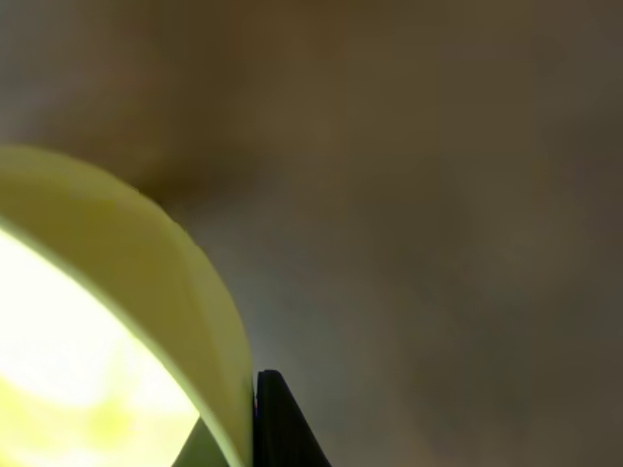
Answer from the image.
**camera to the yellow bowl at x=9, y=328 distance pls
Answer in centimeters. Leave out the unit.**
12.0

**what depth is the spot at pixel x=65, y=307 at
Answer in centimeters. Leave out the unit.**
12.2

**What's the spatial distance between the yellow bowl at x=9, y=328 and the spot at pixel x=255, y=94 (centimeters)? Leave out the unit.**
10.1

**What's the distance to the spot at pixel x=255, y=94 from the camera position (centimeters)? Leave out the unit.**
15.0

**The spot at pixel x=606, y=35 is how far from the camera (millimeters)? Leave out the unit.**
170

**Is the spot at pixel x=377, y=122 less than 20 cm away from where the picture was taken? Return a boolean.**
true

